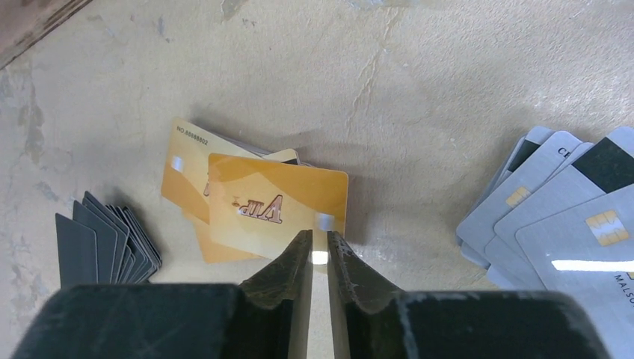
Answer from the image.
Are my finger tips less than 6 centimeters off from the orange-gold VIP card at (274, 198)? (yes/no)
Yes

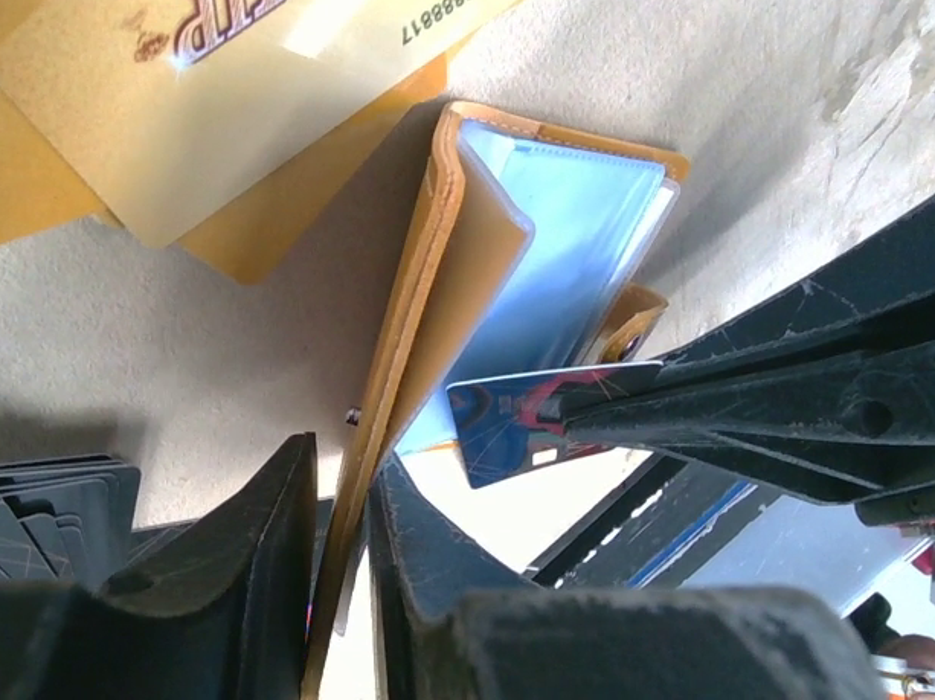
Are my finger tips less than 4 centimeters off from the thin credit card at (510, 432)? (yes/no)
No

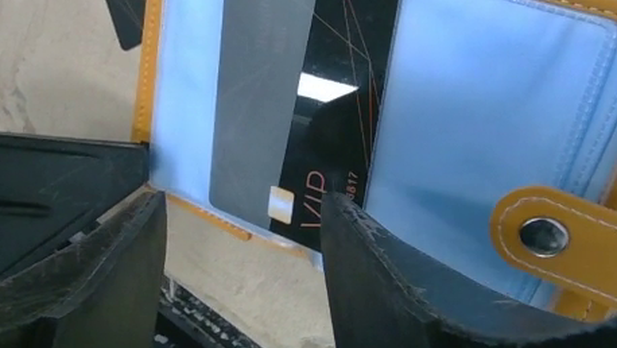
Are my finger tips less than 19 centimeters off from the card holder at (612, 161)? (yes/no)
Yes

